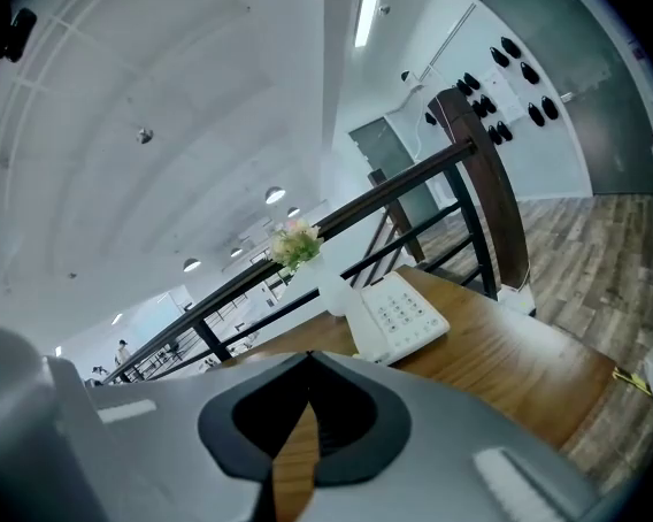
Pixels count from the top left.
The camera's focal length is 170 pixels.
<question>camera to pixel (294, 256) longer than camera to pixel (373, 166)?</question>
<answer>No</answer>
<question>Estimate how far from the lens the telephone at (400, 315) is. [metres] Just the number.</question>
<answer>0.4</answer>
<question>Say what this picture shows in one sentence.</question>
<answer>A tilted wrist-camera view shows a gripper near a wooden table that holds a white telephone and a white vase of pale flowers, with a dark railing behind it.</answer>
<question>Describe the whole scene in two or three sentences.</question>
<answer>The gripper is over a wooden table with a white push-button telephone and a white vase of pink and cream flowers. Behind the table is a dark railing with a thick wooden post, and beyond it are a wood-look floor, grey doors and a white wall with dark oval objects on it. The view is tilted, with a white ceiling and round lights at the left and a person in the distance.</answer>
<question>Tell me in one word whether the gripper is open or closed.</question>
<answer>Open</answer>
